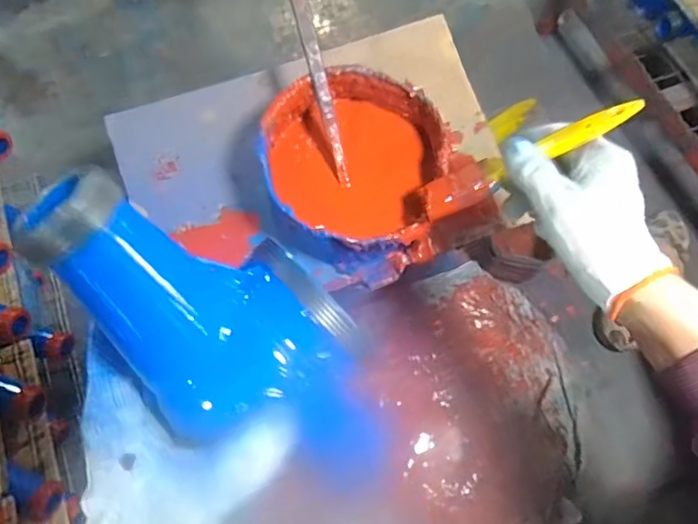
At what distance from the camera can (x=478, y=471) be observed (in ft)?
2.145

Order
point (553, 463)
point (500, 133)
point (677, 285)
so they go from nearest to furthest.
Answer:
point (677, 285), point (553, 463), point (500, 133)

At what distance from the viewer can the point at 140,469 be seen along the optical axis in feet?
0.704

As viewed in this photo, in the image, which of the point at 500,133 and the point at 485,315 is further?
the point at 500,133

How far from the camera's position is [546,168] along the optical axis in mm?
363

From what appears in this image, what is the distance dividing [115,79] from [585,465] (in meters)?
0.934

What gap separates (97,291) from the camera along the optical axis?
195 mm

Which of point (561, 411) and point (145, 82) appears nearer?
point (561, 411)

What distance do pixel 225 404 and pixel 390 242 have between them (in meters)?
0.248

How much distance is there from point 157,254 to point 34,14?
0.999 m

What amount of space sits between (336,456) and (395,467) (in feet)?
0.250

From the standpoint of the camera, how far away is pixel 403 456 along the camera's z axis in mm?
663

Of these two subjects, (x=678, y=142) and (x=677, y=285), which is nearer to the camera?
(x=677, y=285)

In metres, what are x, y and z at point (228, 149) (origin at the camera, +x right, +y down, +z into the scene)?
(-0.125, -0.117, 0.546)

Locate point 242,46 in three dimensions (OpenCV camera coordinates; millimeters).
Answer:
(-191, -388, 943)

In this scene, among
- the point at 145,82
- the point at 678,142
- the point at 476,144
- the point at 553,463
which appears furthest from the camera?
the point at 145,82

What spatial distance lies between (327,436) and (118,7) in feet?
2.700

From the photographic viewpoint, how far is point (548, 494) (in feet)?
2.082

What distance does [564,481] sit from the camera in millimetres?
637

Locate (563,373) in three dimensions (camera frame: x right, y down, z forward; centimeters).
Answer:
(28.3, 14.7, 69.3)

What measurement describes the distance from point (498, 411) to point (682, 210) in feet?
1.422

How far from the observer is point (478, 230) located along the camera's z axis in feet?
1.733

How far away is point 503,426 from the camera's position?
0.666 metres
